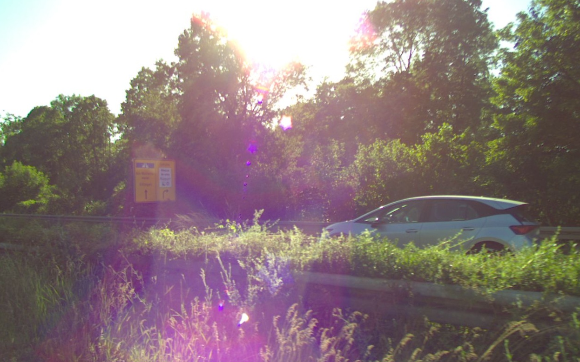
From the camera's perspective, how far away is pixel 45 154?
216 ft

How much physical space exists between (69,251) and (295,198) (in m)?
16.4

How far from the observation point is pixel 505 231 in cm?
832

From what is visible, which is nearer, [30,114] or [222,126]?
[222,126]

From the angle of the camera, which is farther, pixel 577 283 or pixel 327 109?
pixel 327 109

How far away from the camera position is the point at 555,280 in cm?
338

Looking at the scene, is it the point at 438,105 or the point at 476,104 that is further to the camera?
the point at 476,104

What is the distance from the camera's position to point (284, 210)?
864 inches

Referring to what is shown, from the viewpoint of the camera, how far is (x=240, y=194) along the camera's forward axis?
73.3ft

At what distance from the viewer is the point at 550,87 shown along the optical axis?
1438cm

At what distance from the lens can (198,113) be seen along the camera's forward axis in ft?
95.5

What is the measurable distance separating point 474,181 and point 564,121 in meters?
3.27

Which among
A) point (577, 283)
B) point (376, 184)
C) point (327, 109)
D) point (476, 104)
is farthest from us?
point (327, 109)

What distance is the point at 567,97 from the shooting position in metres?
15.0

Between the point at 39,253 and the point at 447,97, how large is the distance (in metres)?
40.3

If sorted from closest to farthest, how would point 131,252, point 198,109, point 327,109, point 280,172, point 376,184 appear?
1. point 131,252
2. point 376,184
3. point 198,109
4. point 280,172
5. point 327,109

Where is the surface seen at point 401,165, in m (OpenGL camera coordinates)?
(4.34, 0.59, -18.94)

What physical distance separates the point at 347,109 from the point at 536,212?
115 ft

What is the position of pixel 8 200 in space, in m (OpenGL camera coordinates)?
(-28.04, -1.78, -43.38)

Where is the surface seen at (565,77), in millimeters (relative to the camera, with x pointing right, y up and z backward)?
(9054, 3306, -16743)

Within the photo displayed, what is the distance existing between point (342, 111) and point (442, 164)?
74.0 feet

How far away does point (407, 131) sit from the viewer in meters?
41.9

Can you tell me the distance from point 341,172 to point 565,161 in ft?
35.8
